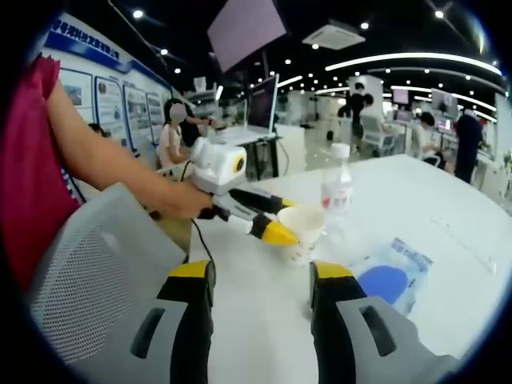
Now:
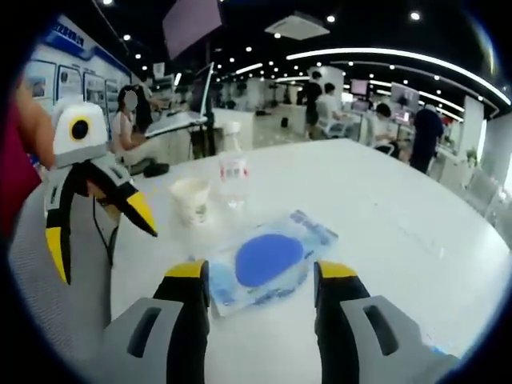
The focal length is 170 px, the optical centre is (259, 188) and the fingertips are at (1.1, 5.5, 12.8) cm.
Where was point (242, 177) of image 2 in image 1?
[348, 205]
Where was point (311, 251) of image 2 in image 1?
[413, 279]
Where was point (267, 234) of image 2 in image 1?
[377, 266]
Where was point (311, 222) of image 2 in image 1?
[410, 250]
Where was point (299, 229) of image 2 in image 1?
[401, 258]
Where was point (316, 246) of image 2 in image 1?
[416, 273]
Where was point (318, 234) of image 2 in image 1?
[417, 262]
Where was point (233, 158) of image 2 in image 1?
[341, 186]
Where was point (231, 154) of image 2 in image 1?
[333, 180]
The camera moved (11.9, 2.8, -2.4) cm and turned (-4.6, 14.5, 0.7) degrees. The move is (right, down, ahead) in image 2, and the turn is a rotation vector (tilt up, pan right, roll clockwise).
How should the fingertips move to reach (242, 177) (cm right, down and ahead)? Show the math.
Same point in image 1: (348, 205)
Lens distortion: too large to triangulate
Estimated depth: about 33.1 cm
Right of the camera: about -3.5 cm
Down from the camera: about -2.2 cm
From the fingertips = (right, down, depth) - fingertips = (-3.5, -2.2, 33.1) - (1.1, 5.5, 12.8) = (-4.6, -7.7, 20.3) cm
Is that point where the fingertips would close? no
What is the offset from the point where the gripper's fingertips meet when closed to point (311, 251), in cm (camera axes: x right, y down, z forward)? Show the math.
Same point in image 1: (413, 279)
Lens distortion: too large to triangulate
Estimated depth: about 24.6 cm
Right of the camera: about 8.2 cm
Down from the camera: about 10.0 cm
From the fingertips = (right, down, depth) - fingertips = (8.2, 10.0, 24.6) - (1.1, 5.5, 12.8) = (7.1, 4.5, 11.8) cm
Is that point where the fingertips would close? no
